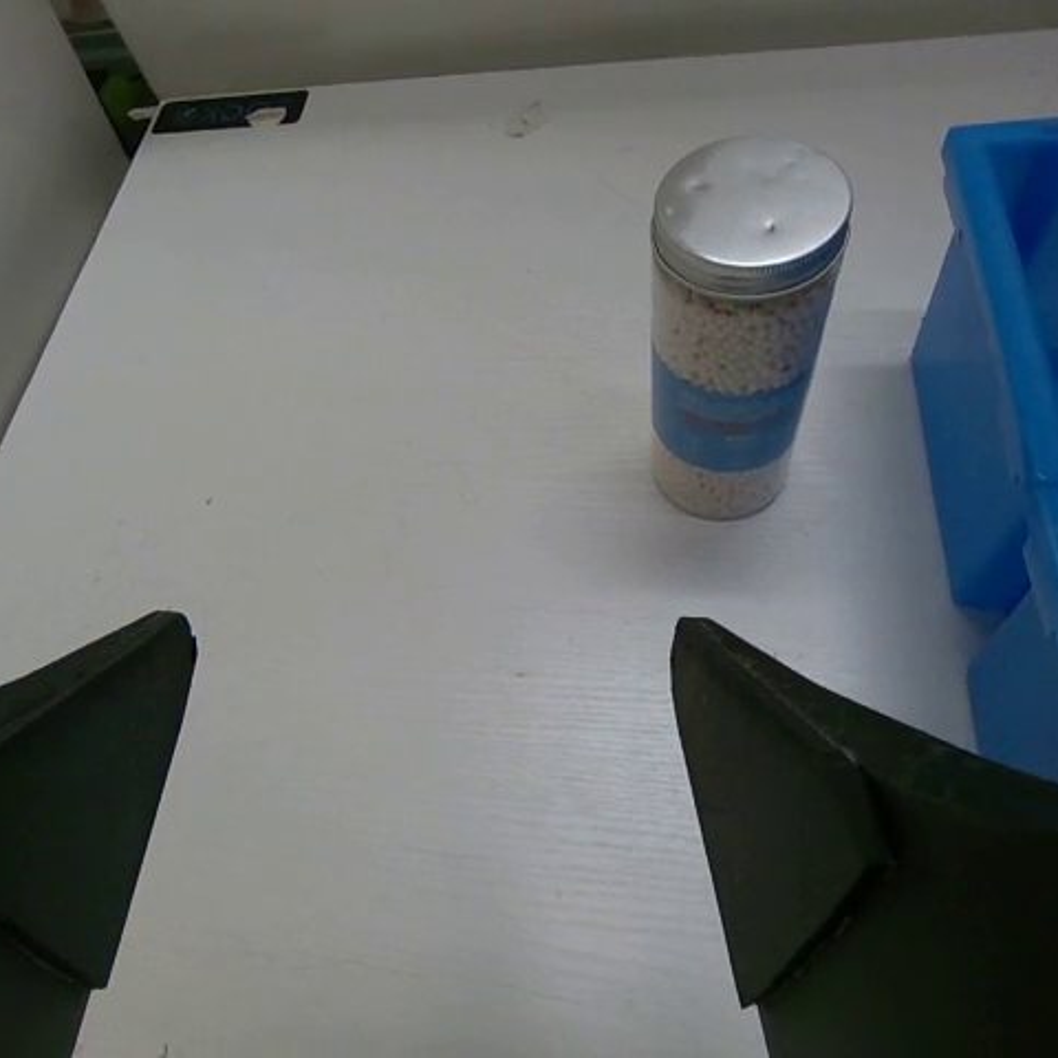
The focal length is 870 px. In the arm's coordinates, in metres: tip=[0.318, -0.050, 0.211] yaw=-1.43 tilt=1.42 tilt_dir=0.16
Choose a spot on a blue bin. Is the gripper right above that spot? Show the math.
Blue bin: pixel (1039, 340)
Spot straight below the gripper: (526, 859)
Offset right in the image: about 0.172 m
Offset up in the image: about 0.124 m
Image right, in the arm's axes = (cos(yaw), sin(yaw)) = (cos(-1.43), sin(-1.43)) = (0.140, -0.990)
Image up, in the arm's axes = (-sin(yaw), cos(yaw)) = (0.990, 0.140)
Move = offset right * image right + offset up * image up = 0.172 * (0.140, -0.990) + 0.124 * (0.990, 0.140) = (0.147, -0.153) m
New position = tip + move = (0.318, -0.050) + (0.147, -0.153) = (0.465, -0.203) m
Distance to move = sqrt(0.147^2 + (-0.153)^2) = 0.212 m
Lined up (within 0.02 m)? 0.212 >= 0.02, so no
